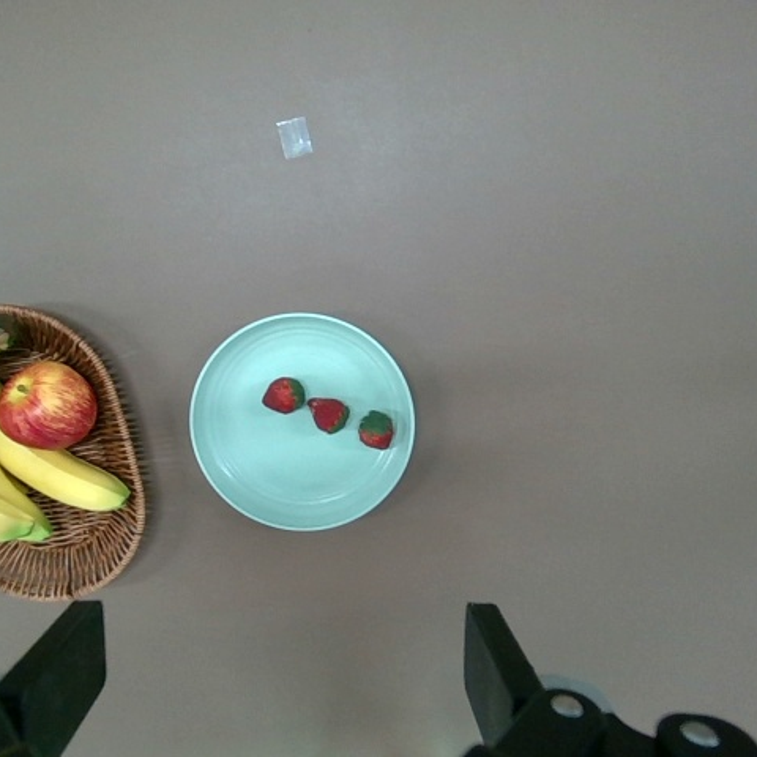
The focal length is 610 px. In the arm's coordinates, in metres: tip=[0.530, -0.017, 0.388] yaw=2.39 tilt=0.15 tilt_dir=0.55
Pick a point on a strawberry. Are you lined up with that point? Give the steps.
Strawberry: at (283, 395)
Where the gripper would land: (330, 353)
Offset right in the picture ≈ -0.040 m
Offset up in the picture ≈ -0.030 m
Picture right, in the arm's axes = (cos(yaw), sin(yaw)) = (cos(2.39), sin(2.39)) = (-0.731, 0.683)
Picture up, in the arm's axes = (-sin(yaw), cos(yaw)) = (-0.683, -0.731)
Move = offset right × picture right + offset up × picture up = -0.040 × (-0.731, 0.683) + (-0.030) × (-0.683, -0.731) = (0.050, -0.005) m
Goal = tip + move = (0.530, -0.017) + (0.050, -0.005) = (0.580, -0.022) m
Length of the move = √(0.050² + (-0.005)²) = 0.050 m
Lined up (within 0.02 m)? 0.050 ≥ 0.02, so no
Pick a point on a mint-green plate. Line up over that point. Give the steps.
Mint-green plate: at (294, 477)
Where the gripper would land: (330, 353)
Offset right in the picture ≈ -0.035 m
Offset up in the picture ≈ -0.115 m
Picture right, in the arm's axes = (cos(yaw), sin(yaw)) = (cos(2.39), sin(2.39)) = (-0.731, 0.683)
Picture up, in the arm's axes = (-sin(yaw), cos(yaw)) = (-0.683, -0.731)
Move = offset right × picture right + offset up × picture up = -0.035 × (-0.731, 0.683) + (-0.115) × (-0.683, -0.731) = (0.104, 0.060) m
Goal = tip + move = (0.530, -0.017) + (0.104, 0.060) = (0.634, 0.043) m
Length of the move = √(0.104² + 0.060²) = 0.120 m
Already lined up (within 0.02 m)? 0.120 ≥ 0.02, so no
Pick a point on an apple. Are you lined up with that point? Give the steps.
Apple: at (44, 410)
Where the gripper would land: (330, 353)
Offset right in the picture ≈ -0.227 m
Offset up in the picture ≈ -0.030 m
Picture right, in the arm's axes = (cos(yaw), sin(yaw)) = (cos(2.39), sin(2.39)) = (-0.731, 0.683)
Picture up, in the arm's axes = (-sin(yaw), cos(yaw)) = (-0.683, -0.731)
Move = offset right × picture right + offset up × picture up = -0.227 × (-0.731, 0.683) + (-0.030) × (-0.683, -0.731) = (0.186, -0.133) m
Goal = tip + move = (0.530, -0.017) + (0.186, -0.133) = (0.716, -0.150) m
Length of the move = √(0.186² + (-0.133)²) = 0.229 m
Lined up (within 0.02 m)? 0.229 ≥ 0.02, so no
